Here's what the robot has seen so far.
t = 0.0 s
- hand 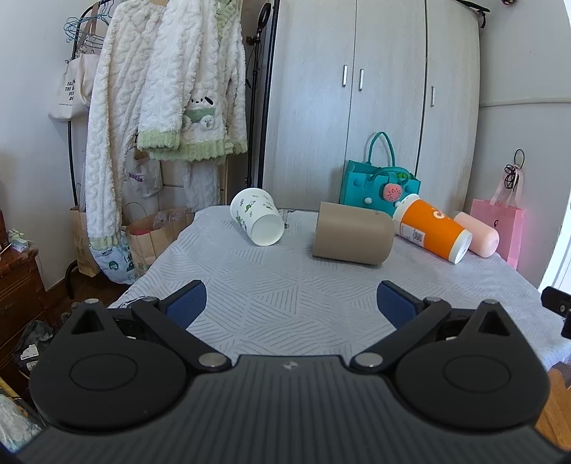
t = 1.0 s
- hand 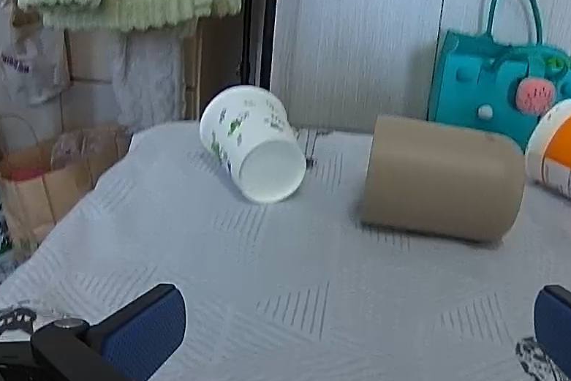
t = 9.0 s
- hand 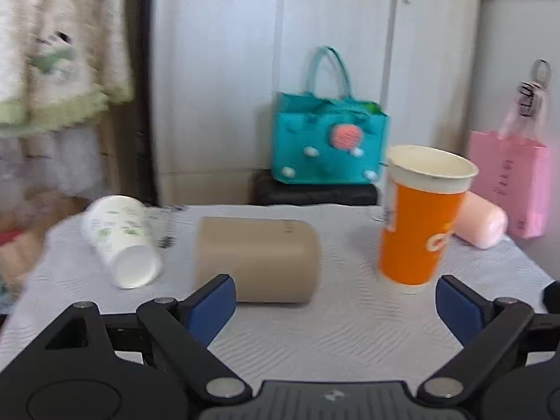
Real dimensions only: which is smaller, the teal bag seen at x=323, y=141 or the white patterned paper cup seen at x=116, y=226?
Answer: the white patterned paper cup
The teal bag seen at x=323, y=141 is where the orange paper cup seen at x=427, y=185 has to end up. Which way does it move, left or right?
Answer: left
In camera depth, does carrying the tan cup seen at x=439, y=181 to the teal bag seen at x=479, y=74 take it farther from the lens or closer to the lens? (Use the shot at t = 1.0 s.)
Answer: farther
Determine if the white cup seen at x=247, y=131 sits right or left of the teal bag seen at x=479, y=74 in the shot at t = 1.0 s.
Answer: left
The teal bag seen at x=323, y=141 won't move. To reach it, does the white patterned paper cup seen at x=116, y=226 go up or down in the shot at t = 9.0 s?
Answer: up
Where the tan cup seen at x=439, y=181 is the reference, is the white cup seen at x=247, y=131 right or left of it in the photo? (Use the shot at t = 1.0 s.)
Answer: left
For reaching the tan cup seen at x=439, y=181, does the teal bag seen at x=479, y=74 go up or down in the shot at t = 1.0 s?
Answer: down
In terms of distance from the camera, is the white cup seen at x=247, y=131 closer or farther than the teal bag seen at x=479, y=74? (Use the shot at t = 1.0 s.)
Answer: closer
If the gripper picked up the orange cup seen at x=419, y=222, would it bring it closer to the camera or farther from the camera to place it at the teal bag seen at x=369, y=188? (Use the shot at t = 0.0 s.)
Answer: farther
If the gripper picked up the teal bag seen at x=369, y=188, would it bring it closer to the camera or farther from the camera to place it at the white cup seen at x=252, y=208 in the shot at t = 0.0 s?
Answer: closer
